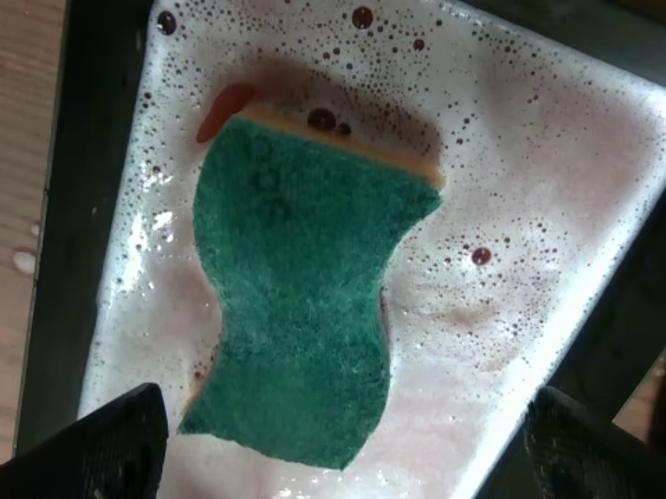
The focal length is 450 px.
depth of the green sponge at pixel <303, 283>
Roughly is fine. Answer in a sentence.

The camera is 14 cm from the green sponge at pixel <303, 283>.

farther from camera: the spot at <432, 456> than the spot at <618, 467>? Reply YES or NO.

YES

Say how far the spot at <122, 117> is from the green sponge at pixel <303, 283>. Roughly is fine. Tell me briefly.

Estimated: 8 cm.

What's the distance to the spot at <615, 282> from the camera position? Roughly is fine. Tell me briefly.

Estimated at 17 cm.

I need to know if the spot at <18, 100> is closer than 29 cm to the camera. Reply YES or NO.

YES

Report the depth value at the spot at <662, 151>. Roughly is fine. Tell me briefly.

15 cm.

